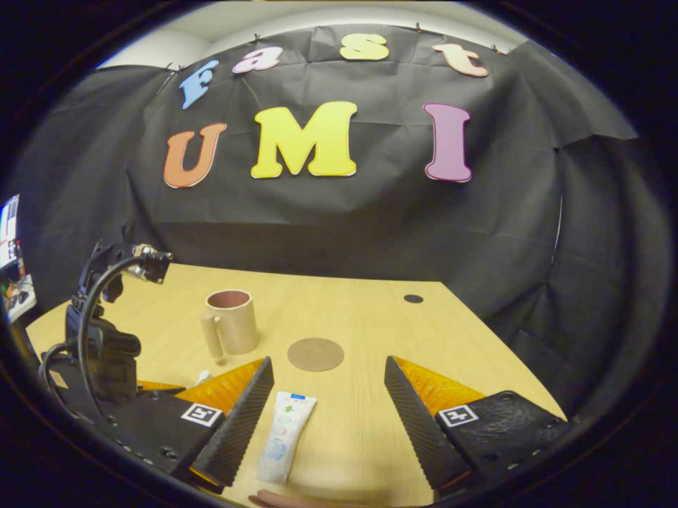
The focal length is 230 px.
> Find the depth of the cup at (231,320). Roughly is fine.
Around 281 mm.
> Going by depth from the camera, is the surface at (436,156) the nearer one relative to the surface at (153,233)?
Yep.
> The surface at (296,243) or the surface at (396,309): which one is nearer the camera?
The surface at (396,309).
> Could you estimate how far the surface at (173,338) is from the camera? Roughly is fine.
Around 306 mm.
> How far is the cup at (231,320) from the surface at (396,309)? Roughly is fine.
Around 340 mm.
